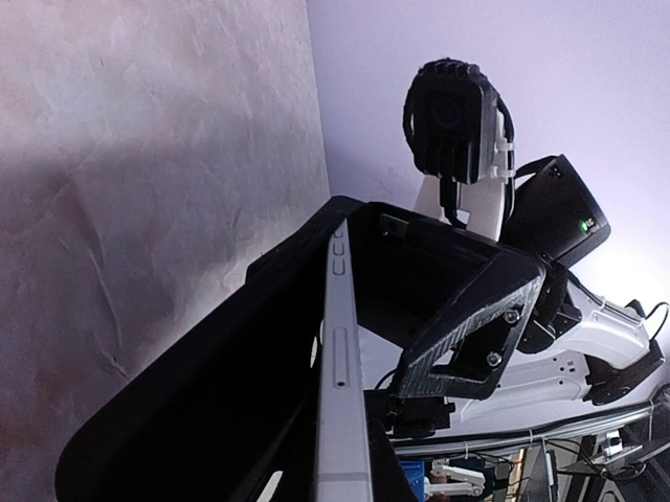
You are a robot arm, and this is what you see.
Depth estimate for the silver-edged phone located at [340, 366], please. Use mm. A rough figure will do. 66 mm
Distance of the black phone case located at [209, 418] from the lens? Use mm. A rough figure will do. 71 mm
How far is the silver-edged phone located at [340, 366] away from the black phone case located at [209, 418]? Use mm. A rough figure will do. 32 mm
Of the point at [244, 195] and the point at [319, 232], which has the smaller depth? The point at [319, 232]
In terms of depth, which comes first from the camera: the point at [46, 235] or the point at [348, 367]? The point at [348, 367]
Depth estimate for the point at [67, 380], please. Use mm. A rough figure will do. 94 mm
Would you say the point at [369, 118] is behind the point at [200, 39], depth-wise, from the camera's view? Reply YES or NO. YES
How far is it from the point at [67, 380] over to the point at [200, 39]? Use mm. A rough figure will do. 206 mm
